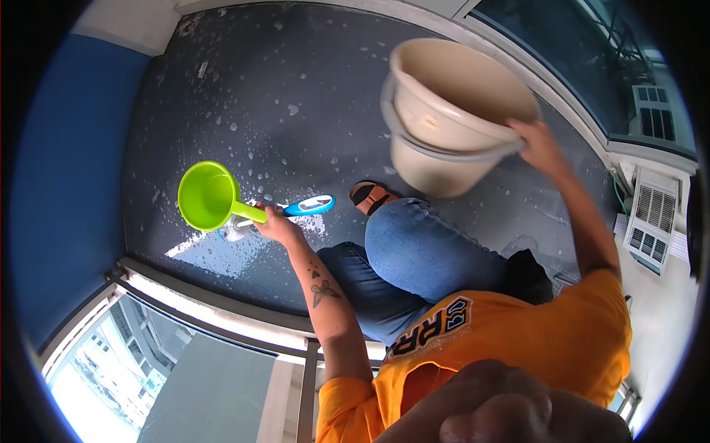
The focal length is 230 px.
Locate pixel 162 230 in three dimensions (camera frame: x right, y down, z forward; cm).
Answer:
(-82.4, 1.3, 70.3)

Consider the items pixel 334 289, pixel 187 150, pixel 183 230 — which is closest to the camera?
pixel 334 289

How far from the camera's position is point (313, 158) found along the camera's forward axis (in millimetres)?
680

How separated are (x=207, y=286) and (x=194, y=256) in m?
0.144

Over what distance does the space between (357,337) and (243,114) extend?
2.386 feet

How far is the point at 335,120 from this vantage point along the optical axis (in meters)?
0.647

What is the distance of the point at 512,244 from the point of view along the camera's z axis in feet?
2.650

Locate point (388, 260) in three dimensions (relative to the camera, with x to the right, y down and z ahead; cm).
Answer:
(4.0, 4.3, 28.9)

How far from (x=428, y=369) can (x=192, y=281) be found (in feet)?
3.293

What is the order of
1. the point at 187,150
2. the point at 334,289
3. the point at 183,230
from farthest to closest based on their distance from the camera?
1. the point at 183,230
2. the point at 187,150
3. the point at 334,289

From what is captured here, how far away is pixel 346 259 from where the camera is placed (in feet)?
1.581

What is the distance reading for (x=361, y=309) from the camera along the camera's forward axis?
1.523ft

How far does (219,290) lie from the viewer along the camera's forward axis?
0.791 metres

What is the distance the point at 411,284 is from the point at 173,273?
1031mm

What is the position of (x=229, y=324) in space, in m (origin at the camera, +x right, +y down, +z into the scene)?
(-0.454, 0.348, 0.664)

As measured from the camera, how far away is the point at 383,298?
46.7 cm

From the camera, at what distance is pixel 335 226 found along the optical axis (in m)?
0.740

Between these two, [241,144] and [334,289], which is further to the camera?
[241,144]

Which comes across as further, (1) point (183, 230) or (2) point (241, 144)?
(1) point (183, 230)

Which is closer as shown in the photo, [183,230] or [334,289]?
[334,289]

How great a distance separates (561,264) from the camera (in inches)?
35.52

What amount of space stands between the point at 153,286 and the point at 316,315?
81.3 cm

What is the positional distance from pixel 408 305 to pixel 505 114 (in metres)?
0.490
